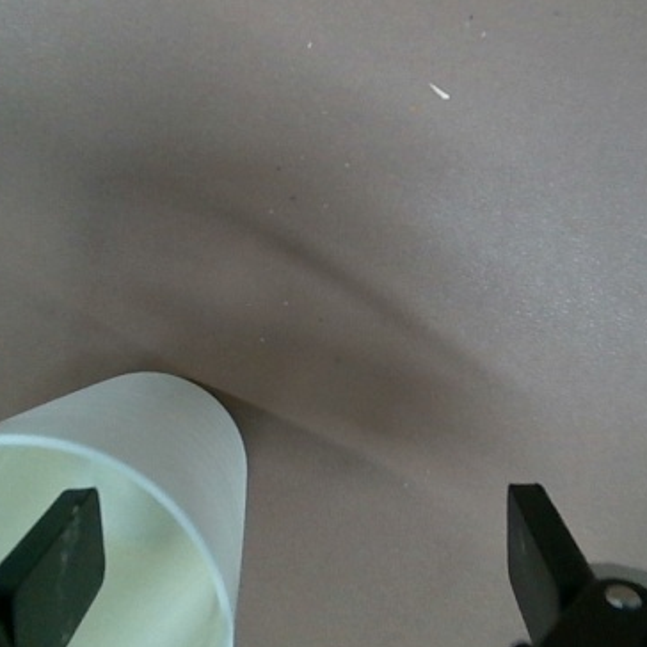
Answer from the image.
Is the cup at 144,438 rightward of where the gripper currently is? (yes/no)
no
